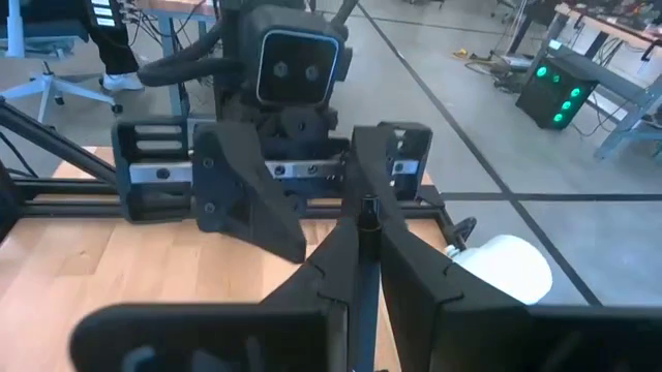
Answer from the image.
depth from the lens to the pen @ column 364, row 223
Estimated at 10.2 cm.

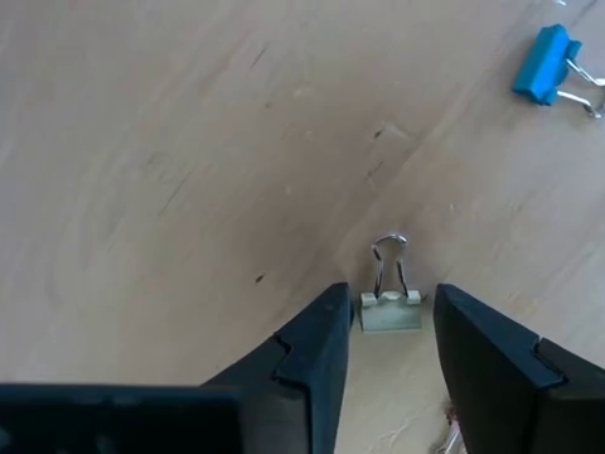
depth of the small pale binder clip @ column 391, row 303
Estimated at 9.6 cm.

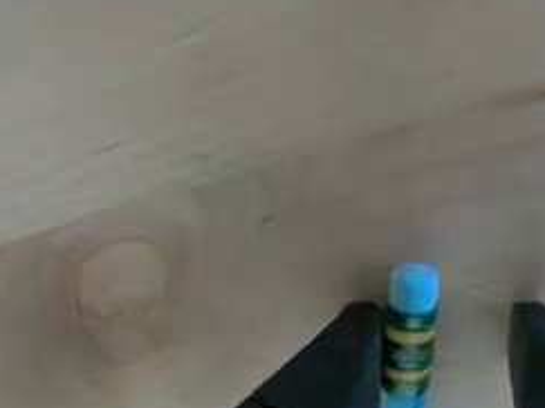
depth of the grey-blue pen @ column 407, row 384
Estimated at 10.2 cm.

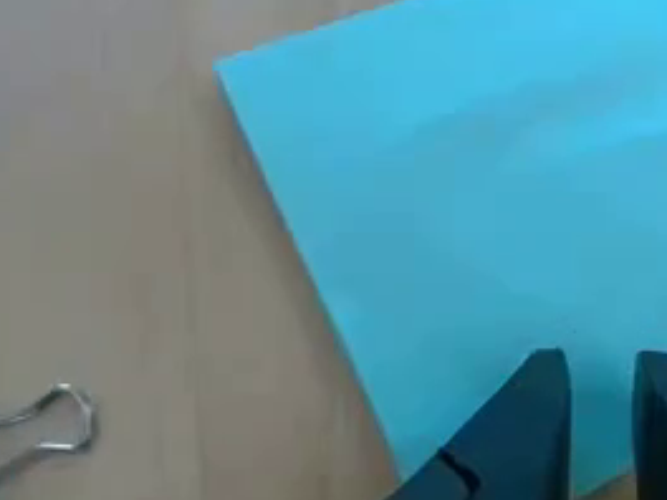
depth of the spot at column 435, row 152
Estimated at 11.3 cm.

